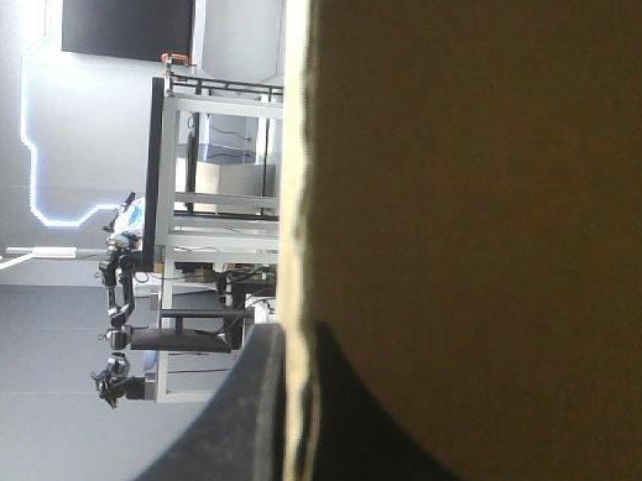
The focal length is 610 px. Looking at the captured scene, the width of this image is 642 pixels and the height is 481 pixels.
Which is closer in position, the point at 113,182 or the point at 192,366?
the point at 192,366

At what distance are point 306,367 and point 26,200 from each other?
5.516m

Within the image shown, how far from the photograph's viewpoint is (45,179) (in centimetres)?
498.7

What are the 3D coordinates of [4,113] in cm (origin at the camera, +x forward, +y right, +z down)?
(478.1, -254.6, -102.6)

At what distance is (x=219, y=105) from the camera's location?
2412 millimetres

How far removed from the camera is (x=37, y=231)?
16.822 feet

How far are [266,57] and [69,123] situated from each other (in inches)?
66.83

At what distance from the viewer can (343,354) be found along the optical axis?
0.336ft

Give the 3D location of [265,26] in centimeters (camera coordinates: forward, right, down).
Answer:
(483.1, -44.7, -172.7)

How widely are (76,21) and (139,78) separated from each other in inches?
24.61

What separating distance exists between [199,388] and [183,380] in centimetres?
9.6

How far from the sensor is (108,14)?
181.06 inches

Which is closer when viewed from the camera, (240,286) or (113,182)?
(240,286)

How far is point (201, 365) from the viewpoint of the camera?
10.758 feet

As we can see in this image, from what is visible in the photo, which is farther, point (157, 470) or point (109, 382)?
point (109, 382)

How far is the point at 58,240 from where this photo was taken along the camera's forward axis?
517.8 centimetres

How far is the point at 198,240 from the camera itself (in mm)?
2790
